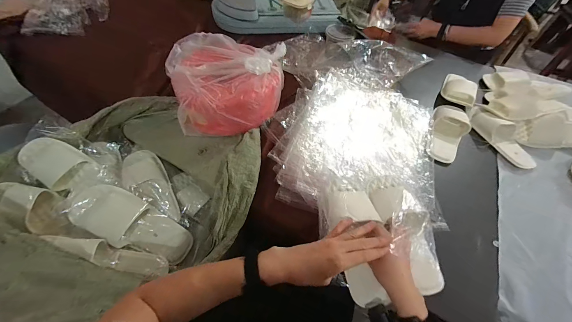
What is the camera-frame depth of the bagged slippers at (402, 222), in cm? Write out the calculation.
Opposite edges: (366, 172), (366, 307)
True size across the line of sight ≈ 25.6 cm
Size in pixels = 307 − 172 = 135 px
Focal length ≈ 250 px
Depth = focal length × true size / size in pixels = 250 × 25.6 / 135 = 47.4 cm
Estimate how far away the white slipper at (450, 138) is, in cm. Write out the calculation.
Opposite edges: (449, 105), (449, 164)
True size across the line of sight ≈ 18.1 cm
Size in pixels = 164 − 105 = 59 px
Depth = focal length × true size / size in pixels = 250 × 18.1 / 59 = 76.7 cm
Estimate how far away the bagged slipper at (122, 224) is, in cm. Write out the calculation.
Opposite edges: (68, 197), (183, 259)
True size across the line of sight ≈ 30.8 cm
Size in pixels = √((183 − 68)² + (259 − 197)²) = 131 px
Depth = focal length × true size / size in pixels = 250 × 30.8 / 131 = 58.8 cm
